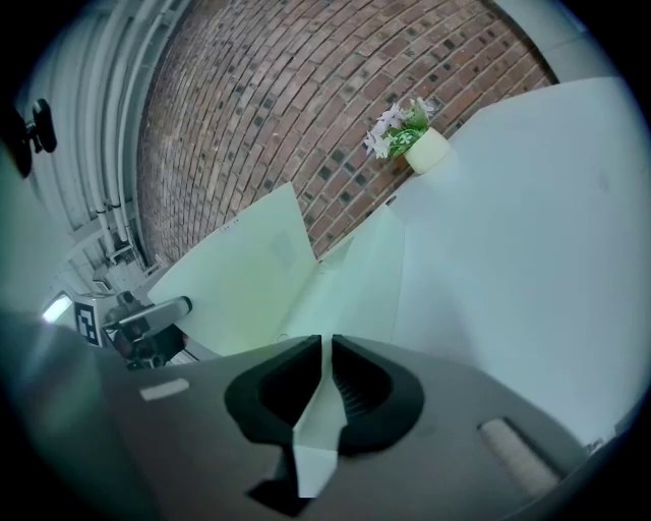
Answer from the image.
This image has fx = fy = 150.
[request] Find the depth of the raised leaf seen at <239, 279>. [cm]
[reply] 19.4 centimeters
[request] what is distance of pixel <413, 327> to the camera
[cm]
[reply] 12.0 centimeters
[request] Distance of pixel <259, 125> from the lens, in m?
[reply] 0.459 meters
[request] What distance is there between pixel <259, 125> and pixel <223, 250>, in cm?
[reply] 59.6 centimeters
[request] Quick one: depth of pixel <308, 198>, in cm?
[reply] 58.9 centimeters
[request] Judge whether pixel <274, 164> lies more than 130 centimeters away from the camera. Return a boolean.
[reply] false
